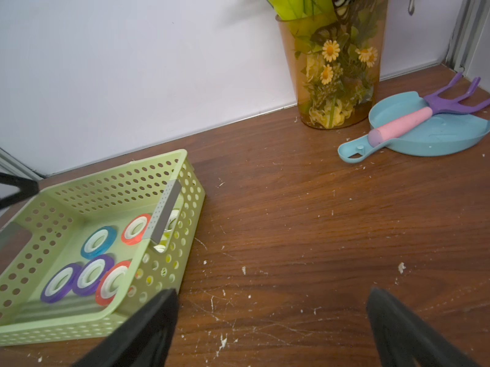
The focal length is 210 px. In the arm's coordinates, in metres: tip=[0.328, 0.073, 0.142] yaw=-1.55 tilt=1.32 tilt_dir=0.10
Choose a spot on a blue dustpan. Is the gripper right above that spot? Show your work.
Blue dustpan: pixel (449, 133)
Where the gripper would land: (316, 362)
Gap right in the image: about 0.230 m
Gap up in the image: about 0.227 m
Image right, in the arm's axes = (cos(yaw), sin(yaw)) = (cos(-1.55), sin(-1.55)) = (0.021, -1.000)
Image up, in the arm's axes = (-sin(yaw), cos(yaw)) = (1.000, 0.021)
Move = gap right * image right + gap up * image up = 0.230 * (0.021, -1.000) + 0.227 * (1.000, 0.021) = (0.232, -0.225) m
New position = tip + move = (0.328, 0.073) + (0.232, -0.225) = (0.560, -0.152) m
Distance to move = sqrt(0.232^2 + (-0.225)^2) = 0.323 m
Lined up (within 0.02 m)? 0.323 >= 0.02, so no
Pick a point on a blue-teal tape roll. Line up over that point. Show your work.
Blue-teal tape roll: pixel (92, 249)
Where the gripper would land: (316, 362)
Gap right in the image: about -0.344 m
Gap up in the image: about 0.152 m
Image right, in the arm's axes = (cos(yaw), sin(yaw)) = (cos(-1.55), sin(-1.55)) = (0.021, -1.000)
Image up, in the arm's axes = (-sin(yaw), cos(yaw)) = (1.000, 0.021)
Move = gap right * image right + gap up * image up = -0.344 * (0.021, -1.000) + 0.152 * (1.000, 0.021) = (0.145, 0.347) m
New position = tip + move = (0.328, 0.073) + (0.145, 0.347) = (0.473, 0.420) m
Distance to move = sqrt(0.145^2 + 0.347^2) = 0.376 m
Lined up before moving (within 0.02 m)? 0.376 >= 0.02, so no
